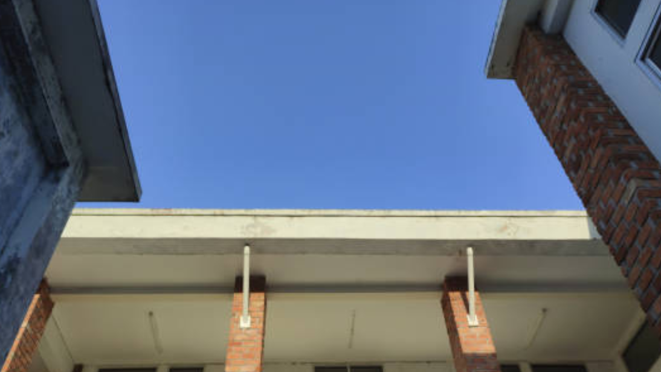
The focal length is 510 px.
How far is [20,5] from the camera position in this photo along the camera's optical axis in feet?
6.80

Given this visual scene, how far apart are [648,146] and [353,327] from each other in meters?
7.14

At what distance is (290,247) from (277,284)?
98cm

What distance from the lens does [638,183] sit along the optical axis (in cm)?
341

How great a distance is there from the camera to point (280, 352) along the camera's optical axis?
33.7 feet

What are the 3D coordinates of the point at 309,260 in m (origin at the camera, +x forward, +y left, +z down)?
(8.11, 0.34, 1.18)

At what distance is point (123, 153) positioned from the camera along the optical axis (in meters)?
2.82

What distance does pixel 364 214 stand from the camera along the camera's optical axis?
7959mm

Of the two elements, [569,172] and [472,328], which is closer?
[569,172]

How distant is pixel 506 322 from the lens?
1001 cm

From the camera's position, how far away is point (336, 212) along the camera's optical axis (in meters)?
7.91

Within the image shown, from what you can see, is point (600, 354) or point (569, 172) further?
point (600, 354)

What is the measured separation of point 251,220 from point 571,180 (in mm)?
4802

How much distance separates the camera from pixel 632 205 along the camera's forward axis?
11.2 ft

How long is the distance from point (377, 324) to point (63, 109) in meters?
8.27

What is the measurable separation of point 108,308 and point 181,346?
170cm

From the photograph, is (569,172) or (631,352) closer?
(569,172)

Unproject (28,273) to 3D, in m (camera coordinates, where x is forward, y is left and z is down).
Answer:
(2.29, 1.35, 0.39)

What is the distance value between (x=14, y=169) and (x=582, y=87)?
411 centimetres

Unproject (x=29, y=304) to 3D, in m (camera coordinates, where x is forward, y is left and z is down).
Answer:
(2.41, 1.42, 0.56)

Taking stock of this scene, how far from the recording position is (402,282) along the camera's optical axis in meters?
8.64

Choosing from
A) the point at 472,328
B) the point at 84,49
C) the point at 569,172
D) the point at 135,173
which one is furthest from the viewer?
the point at 472,328

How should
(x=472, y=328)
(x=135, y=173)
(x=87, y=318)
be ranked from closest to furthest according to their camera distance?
(x=135, y=173) < (x=472, y=328) < (x=87, y=318)
